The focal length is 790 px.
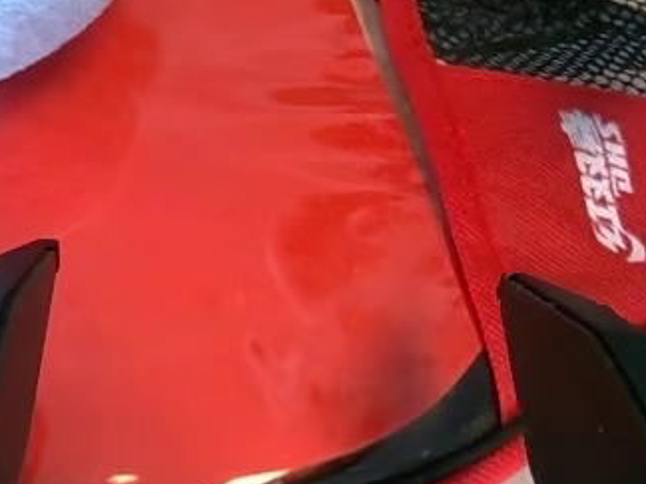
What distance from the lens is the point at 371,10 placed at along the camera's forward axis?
0.213 metres

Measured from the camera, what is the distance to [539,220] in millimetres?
181

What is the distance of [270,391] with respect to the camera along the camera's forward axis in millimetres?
154

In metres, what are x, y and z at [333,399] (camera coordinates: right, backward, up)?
(0.002, -0.156, -0.031)

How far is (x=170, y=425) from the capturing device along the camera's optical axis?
5.77 inches

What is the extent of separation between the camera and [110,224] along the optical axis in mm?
166

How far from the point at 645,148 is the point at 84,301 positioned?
0.135 meters

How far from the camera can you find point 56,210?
0.165 m

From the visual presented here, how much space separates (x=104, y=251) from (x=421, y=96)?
85mm

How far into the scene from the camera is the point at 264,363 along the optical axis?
0.515 ft

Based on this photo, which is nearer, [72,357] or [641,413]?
[641,413]

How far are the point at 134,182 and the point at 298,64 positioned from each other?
53mm

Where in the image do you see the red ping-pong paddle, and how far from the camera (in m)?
(174, 162), 0.176 m

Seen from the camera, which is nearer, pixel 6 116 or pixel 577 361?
pixel 577 361

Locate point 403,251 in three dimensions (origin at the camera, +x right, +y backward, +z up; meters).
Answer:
(0.017, -0.175, -0.002)

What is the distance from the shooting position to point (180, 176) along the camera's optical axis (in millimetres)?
175

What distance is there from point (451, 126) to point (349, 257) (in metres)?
0.043
